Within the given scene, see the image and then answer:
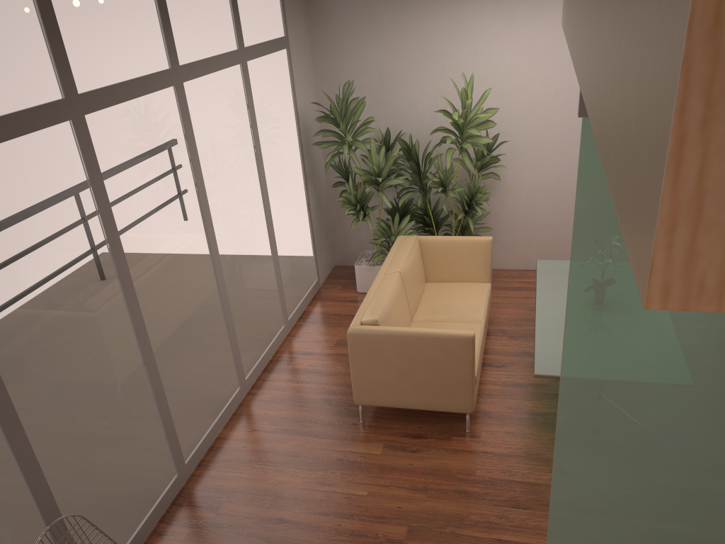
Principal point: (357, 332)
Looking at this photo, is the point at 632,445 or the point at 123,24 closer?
the point at 632,445

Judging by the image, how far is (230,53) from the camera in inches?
179

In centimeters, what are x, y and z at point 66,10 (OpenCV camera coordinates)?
(-138, -153, 296)

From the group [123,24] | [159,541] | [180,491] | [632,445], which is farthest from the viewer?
[180,491]

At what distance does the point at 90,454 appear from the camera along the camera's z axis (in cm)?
328

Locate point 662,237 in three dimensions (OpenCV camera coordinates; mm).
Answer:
(215, -67, 442)

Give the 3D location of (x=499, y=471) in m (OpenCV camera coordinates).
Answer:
(0.92, 0.90, 4.07)

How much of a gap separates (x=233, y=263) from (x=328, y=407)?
4.35ft

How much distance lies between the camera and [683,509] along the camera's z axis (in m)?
1.81

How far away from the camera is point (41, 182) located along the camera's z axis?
2.87m

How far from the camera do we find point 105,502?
343cm

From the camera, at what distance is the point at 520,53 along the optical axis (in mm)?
5725

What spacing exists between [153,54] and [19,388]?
81.9 inches

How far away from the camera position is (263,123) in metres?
5.18

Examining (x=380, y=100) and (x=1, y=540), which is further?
(x=380, y=100)

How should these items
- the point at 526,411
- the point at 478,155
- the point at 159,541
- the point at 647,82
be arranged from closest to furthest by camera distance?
the point at 647,82 < the point at 159,541 < the point at 526,411 < the point at 478,155

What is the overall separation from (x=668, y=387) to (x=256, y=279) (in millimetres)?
3967

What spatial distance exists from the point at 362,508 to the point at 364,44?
4.41 m

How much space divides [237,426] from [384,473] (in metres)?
1.26

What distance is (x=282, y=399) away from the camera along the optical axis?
16.4 ft

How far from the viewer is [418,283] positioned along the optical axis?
5.33 metres

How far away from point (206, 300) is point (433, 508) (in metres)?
2.09

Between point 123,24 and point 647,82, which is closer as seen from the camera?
point 647,82
